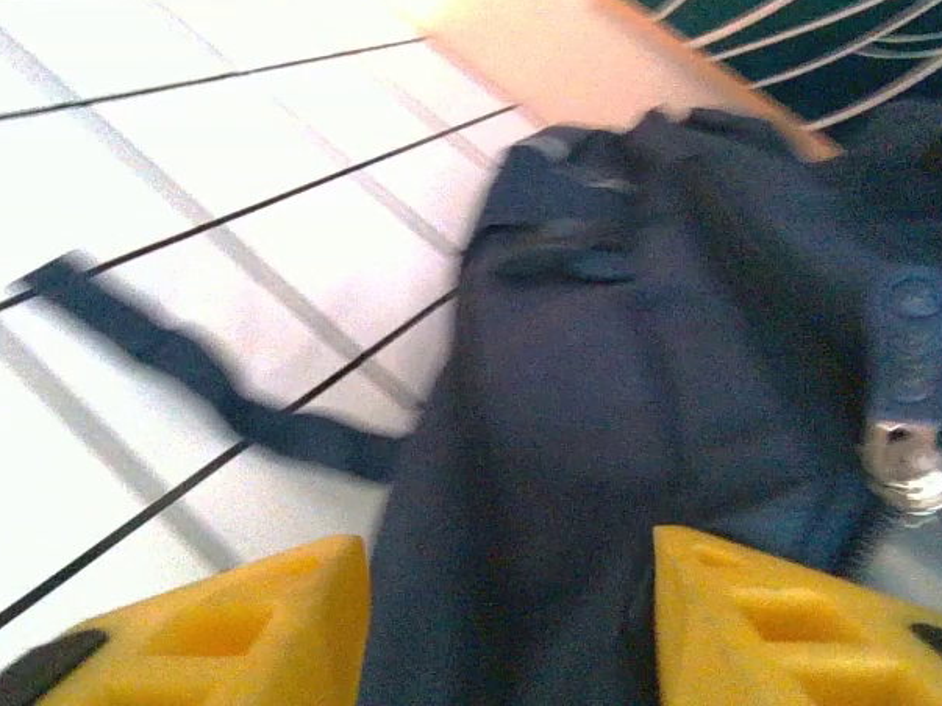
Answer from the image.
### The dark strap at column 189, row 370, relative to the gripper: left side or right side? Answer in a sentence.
In this image, the dark strap at column 189, row 370 sits on the gripper's left.

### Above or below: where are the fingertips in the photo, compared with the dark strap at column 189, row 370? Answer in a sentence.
The fingertips appear below the dark strap at column 189, row 370 in the photo.

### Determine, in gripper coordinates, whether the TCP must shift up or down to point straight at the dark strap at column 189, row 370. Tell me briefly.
Shift down.

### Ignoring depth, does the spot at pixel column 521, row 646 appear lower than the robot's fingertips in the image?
Yes.

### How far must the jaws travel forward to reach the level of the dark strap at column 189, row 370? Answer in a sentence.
The approach-axis offset between the TCP and the dark strap at column 189, row 370 is 5.5 in.

